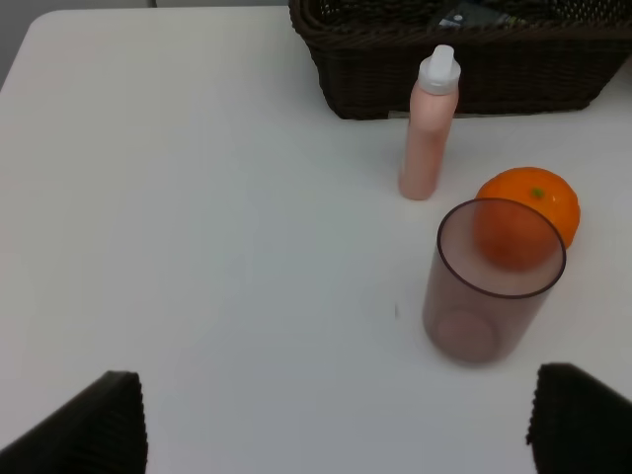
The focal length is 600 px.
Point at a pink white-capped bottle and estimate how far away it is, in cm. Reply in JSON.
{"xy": [432, 124], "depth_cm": 42.6}
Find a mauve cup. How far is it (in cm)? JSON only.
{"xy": [491, 279], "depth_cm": 38.6}
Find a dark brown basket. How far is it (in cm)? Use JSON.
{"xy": [553, 74], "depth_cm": 49.8}
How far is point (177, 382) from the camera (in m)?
0.397
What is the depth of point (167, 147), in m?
0.520
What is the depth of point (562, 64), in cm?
48.8
